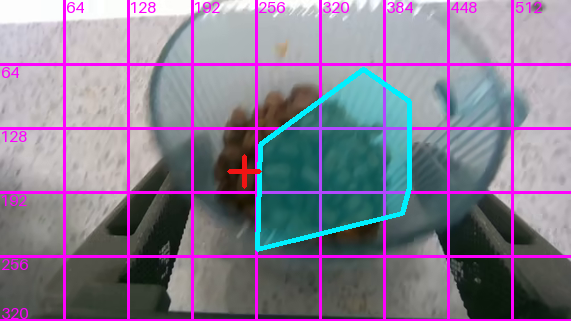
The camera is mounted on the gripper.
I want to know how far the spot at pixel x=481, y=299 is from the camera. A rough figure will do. 8 centimetres.
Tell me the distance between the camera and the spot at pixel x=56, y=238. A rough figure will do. 16 centimetres.
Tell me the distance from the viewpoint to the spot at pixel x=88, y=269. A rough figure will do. 7 centimetres.
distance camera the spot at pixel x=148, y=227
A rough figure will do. 8 centimetres.
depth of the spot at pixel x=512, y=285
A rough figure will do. 7 centimetres.
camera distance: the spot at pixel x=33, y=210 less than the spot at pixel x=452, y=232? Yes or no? No.
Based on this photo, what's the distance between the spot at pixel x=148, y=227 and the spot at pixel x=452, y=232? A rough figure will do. 9 centimetres.
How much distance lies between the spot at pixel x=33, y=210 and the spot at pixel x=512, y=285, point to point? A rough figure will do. 22 centimetres.
